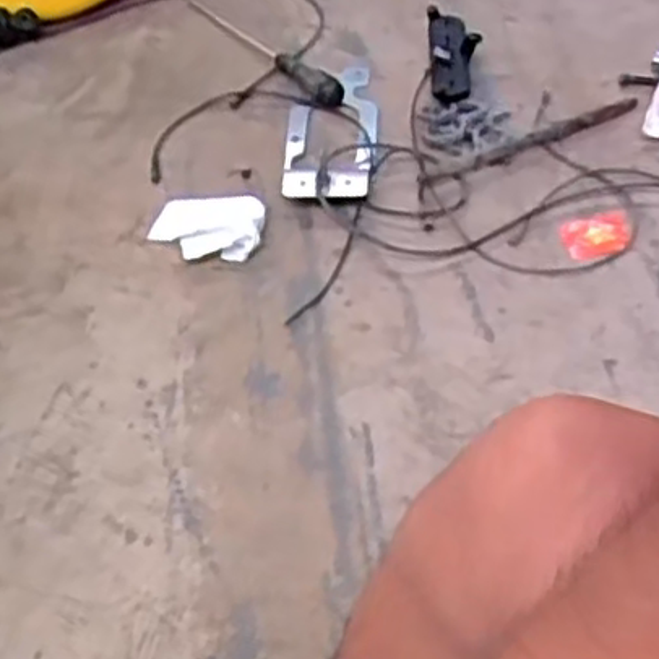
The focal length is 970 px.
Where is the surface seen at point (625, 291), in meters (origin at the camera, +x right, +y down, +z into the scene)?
(0.292, -0.037, 0.955)

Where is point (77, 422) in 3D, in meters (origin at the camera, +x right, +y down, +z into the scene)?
(-0.228, 0.086, 0.883)

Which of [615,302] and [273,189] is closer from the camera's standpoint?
[615,302]

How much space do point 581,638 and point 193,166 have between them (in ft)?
3.090

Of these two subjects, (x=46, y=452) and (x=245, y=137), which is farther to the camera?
(x=245, y=137)

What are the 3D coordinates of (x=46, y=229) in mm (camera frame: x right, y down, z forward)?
(-299, -102, 1063)

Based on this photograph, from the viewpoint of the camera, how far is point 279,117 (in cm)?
116.9

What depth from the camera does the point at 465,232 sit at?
1.019m

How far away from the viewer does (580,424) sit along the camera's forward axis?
0.298 meters

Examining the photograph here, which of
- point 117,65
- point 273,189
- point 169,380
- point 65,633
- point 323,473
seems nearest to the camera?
point 65,633

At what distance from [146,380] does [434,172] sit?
39.3 cm

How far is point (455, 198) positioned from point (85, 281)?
1.288 ft

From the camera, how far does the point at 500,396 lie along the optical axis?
2.871 feet

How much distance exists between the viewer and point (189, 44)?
127.4 centimetres

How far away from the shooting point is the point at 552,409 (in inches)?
11.99

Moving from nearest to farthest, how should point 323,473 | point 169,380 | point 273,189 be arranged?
1. point 323,473
2. point 169,380
3. point 273,189

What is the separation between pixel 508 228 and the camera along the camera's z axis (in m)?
1.021

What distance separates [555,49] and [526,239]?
0.364 m

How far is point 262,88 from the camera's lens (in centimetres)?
118.0

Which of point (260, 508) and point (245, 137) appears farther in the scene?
point (245, 137)

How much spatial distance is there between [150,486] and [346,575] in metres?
0.193

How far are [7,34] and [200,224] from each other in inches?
17.00

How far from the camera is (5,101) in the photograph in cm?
120.2
